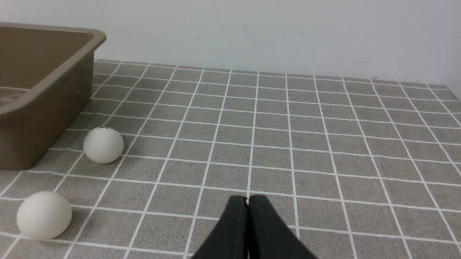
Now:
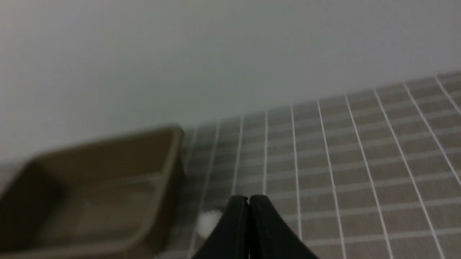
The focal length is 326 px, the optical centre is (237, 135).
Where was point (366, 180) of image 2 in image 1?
[286, 144]
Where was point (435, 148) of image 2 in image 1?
[357, 133]
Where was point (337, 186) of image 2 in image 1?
[255, 143]
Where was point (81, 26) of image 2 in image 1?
out of view
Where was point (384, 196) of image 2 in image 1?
[299, 160]
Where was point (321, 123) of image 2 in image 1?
[255, 92]
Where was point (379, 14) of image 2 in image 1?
out of view
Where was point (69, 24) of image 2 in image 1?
out of view
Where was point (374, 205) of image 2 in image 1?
[287, 164]
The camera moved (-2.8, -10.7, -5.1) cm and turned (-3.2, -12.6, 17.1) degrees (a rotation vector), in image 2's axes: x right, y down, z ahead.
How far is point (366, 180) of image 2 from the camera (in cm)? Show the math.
Same point in image 1: (286, 144)
Lens distortion: small
Corrected for the turn = (286, 144) rotated by (3.2, 12.6, -17.1) degrees = (360, 99)
Parallax in y = 99 - 180 = -81 px
Pixels from centre = 99 - 135 = -36 px
Depth = (focal length * move down - pixels from centre * move ahead) / parallax = (326 * (-10.7) - (-36) * (-5.1)) / (-81) = (-3488.2 - 183.6) / (-81) = -3671.8 / (-81) = 45.3 cm
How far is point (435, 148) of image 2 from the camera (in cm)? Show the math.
Same point in image 1: (357, 133)
Lens distortion: small
Corrected for the turn = (357, 133) rotated by (3.2, 12.6, -17.1) degrees = (437, 63)
Parallax in y = 63 - 148 = -85 px
Pixels from centre = 63 - 135 = -72 px
Depth = (focal length * move down - pixels from centre * move ahead) / parallax = (326 * (-10.7) - (-72) * (-5.1)) / (-85) = (-3488.2 - 367.2) / (-85) = -3855.4 / (-85) = 45.4 cm
